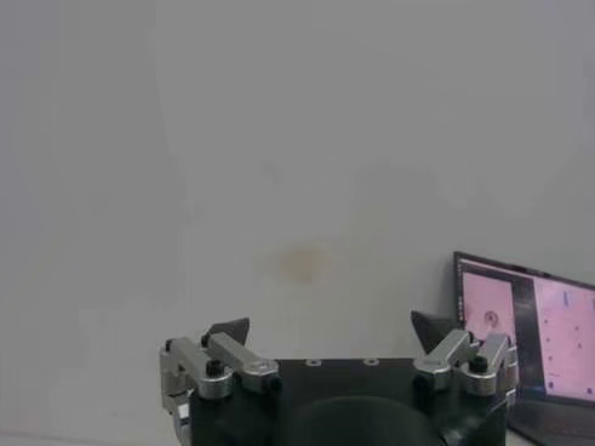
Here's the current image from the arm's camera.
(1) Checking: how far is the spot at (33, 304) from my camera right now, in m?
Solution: 0.597 metres
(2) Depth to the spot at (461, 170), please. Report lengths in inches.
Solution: 30.4 inches
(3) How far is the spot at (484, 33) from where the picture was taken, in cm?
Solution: 82.5 centimetres
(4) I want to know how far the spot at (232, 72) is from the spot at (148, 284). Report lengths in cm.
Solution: 38.0 centimetres
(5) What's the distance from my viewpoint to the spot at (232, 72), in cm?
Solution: 69.5 centimetres
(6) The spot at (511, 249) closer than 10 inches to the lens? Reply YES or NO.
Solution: NO
